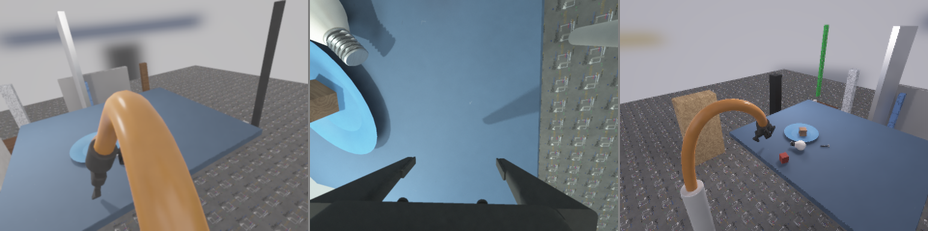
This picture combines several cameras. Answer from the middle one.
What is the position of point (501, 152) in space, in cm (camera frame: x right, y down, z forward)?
(5.1, 5.0, 17.5)

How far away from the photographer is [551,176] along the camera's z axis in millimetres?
1336

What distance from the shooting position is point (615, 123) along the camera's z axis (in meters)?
0.94

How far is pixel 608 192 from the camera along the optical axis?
48.17 inches

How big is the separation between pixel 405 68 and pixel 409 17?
0.175 feet

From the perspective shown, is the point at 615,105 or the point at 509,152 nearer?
the point at 509,152

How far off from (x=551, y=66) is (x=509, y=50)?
3.280 feet

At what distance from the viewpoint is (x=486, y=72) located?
132 mm

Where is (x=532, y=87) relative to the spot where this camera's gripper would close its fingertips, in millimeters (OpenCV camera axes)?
(74, -70, 2)

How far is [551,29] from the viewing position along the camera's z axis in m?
0.81

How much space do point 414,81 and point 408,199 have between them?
13.17 inches

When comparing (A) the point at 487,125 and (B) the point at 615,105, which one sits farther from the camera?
(B) the point at 615,105

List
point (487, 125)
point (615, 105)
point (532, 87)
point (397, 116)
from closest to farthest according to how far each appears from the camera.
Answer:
point (532, 87) < point (487, 125) < point (397, 116) < point (615, 105)

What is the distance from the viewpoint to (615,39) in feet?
1.46

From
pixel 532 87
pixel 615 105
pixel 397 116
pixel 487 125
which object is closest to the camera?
pixel 532 87

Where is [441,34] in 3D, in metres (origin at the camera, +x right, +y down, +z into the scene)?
(-0.022, -0.080, 0.128)

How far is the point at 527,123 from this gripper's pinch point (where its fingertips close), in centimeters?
8.8

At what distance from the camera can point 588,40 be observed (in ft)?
1.96

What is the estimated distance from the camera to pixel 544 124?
3.614ft

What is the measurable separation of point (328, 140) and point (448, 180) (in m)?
0.27

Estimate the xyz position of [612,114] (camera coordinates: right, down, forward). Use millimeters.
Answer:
(1048, -9, 920)

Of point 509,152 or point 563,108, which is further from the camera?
point 563,108

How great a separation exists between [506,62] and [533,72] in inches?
1.05

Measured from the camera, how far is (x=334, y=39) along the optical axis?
0.12m

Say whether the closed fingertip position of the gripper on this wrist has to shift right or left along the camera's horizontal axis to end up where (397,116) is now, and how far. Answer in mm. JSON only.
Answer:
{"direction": "left", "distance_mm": 97}

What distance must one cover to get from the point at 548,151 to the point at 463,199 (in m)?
1.25
